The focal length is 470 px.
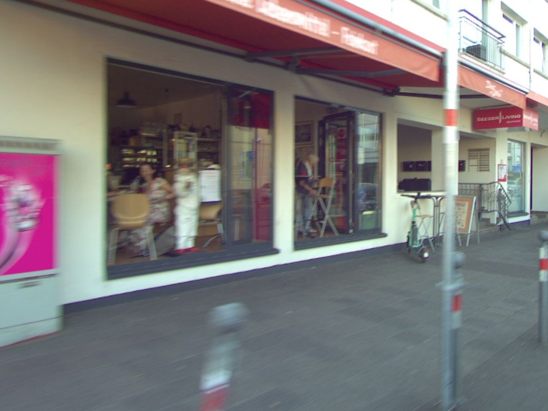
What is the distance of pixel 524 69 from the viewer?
1475cm

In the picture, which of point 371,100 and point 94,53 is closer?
point 94,53

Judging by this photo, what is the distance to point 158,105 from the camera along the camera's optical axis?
50.3 ft

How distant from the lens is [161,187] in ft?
21.9

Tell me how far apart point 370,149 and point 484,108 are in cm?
460

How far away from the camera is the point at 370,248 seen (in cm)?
889

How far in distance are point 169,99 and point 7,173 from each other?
10.7m

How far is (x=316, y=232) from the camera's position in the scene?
9016 millimetres

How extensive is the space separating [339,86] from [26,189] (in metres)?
5.31

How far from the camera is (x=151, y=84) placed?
12052 millimetres

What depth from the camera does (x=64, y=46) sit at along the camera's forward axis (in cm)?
493

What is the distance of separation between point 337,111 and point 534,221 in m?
9.89

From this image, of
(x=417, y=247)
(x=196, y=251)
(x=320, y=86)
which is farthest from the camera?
(x=417, y=247)

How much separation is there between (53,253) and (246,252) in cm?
258

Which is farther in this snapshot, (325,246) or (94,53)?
(325,246)

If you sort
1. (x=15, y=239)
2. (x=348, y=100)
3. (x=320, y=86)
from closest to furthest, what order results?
1. (x=15, y=239)
2. (x=320, y=86)
3. (x=348, y=100)

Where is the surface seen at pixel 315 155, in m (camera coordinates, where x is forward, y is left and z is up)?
(10.55, -0.96, 1.09)

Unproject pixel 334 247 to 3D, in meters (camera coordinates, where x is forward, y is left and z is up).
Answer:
(8.13, -1.07, -0.70)

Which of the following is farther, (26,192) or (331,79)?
(331,79)

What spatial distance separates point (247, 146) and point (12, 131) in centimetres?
335

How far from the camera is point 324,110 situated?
10.3 m

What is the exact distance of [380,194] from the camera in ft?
30.4

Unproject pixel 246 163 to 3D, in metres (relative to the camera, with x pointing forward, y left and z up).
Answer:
(7.29, 0.41, 0.63)
